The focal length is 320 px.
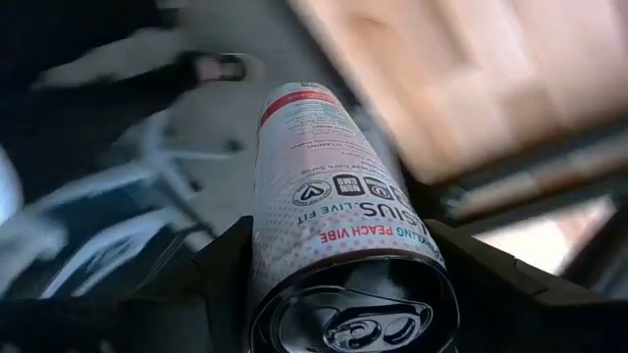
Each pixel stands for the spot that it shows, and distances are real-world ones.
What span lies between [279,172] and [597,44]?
0.26m

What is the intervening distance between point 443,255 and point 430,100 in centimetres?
21.3

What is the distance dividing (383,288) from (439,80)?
0.24 metres

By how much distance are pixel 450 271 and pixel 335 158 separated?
0.04 metres

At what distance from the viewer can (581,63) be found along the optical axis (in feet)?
0.76

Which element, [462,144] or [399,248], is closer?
[399,248]

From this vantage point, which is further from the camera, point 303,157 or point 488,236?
point 488,236

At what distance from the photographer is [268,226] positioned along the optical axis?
82 mm

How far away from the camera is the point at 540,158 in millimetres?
276

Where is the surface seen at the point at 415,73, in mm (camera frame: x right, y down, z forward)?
(80, -87, 265)

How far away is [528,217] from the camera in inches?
11.98

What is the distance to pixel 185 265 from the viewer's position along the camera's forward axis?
71 millimetres

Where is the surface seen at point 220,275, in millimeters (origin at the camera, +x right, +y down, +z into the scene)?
(-21, 21, 68)

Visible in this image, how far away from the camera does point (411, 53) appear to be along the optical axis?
0.26 meters

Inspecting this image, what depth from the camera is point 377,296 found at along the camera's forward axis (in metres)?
0.07

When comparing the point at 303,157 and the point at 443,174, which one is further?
the point at 443,174

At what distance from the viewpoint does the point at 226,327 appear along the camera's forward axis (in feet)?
0.24
